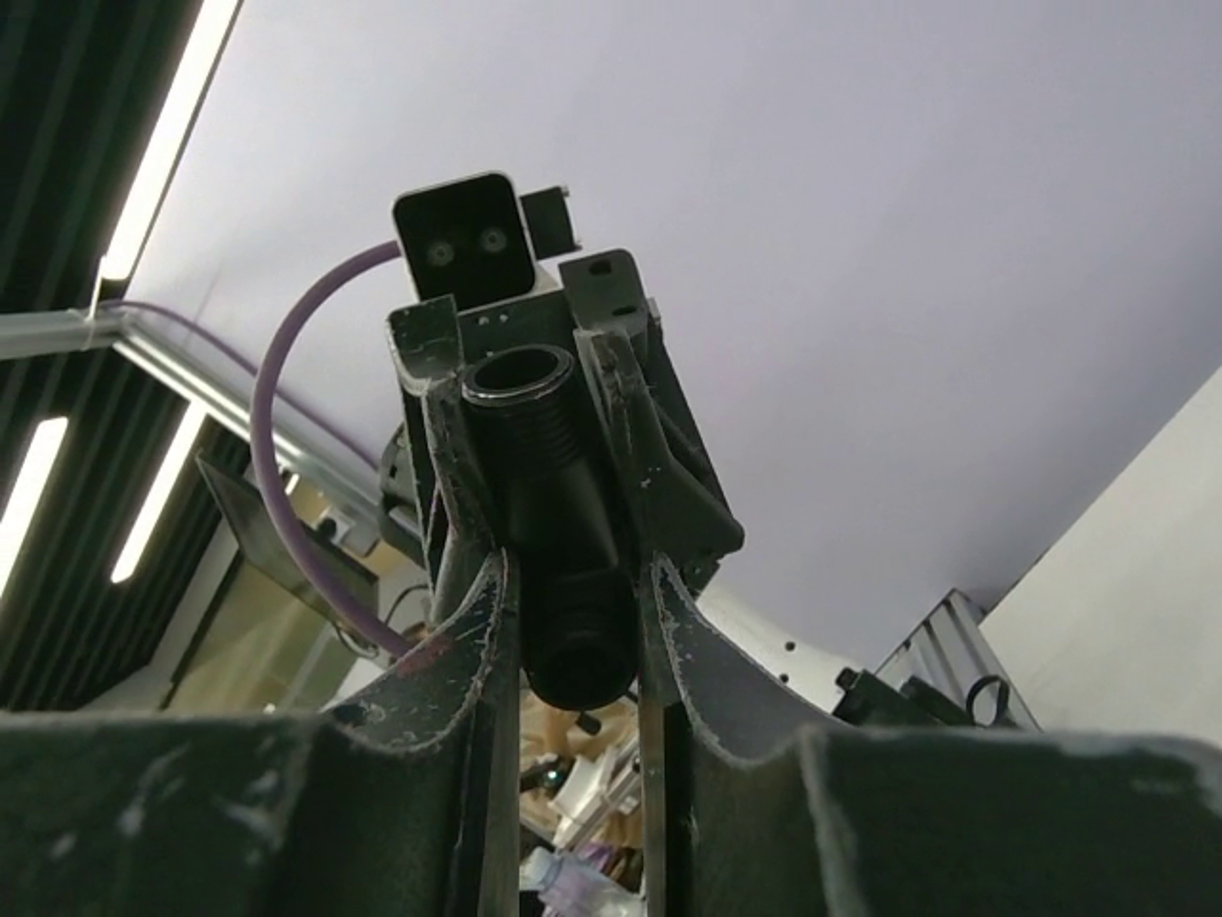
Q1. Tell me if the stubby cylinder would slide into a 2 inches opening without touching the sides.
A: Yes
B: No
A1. A

